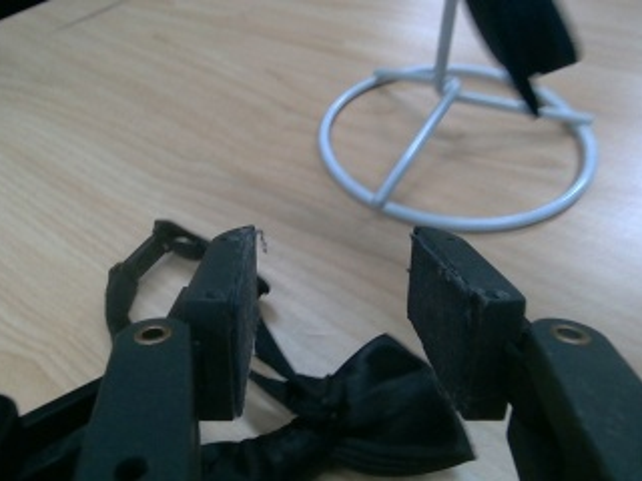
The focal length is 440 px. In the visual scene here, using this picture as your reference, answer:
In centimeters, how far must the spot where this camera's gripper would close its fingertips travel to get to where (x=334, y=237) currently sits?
7.8

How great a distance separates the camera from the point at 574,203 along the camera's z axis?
0.198 meters

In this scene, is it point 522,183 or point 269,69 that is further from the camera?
point 269,69

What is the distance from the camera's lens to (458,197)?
0.669 feet

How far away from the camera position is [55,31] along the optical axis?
358 mm

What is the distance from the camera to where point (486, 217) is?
0.195 m

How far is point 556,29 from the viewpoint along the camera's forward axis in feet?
0.359

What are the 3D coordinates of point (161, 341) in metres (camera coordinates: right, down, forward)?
(-0.025, 0.016, 0.066)

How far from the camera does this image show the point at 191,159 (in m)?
0.231

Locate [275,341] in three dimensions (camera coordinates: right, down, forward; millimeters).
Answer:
(-17, 37, 159)

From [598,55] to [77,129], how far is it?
12.89 inches

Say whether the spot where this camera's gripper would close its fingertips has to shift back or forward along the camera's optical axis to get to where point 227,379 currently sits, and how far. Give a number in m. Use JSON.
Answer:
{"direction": "back", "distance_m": 0.039}

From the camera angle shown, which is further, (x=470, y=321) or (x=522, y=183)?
(x=522, y=183)

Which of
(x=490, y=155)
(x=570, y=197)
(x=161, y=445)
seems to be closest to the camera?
(x=161, y=445)

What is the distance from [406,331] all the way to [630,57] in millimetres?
247

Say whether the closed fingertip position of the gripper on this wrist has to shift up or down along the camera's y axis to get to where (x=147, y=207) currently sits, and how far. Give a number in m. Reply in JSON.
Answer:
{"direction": "up", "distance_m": 0.023}

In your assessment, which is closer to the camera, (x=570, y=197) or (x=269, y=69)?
(x=570, y=197)

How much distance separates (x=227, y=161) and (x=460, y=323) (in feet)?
0.583

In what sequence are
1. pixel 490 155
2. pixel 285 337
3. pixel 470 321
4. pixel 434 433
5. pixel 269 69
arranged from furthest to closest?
pixel 269 69 → pixel 490 155 → pixel 285 337 → pixel 434 433 → pixel 470 321

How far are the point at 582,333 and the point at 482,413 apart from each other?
0.072 feet

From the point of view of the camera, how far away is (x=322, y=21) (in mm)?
337

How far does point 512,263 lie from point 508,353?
114 mm

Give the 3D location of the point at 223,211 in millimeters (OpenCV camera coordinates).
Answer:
(-46, -14, 204)

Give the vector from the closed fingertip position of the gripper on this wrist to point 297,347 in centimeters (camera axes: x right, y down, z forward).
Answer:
(-1.2, 3.2, 4.5)

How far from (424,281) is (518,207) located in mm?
125

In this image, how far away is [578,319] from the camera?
0.161 metres

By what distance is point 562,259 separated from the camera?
7.03 inches
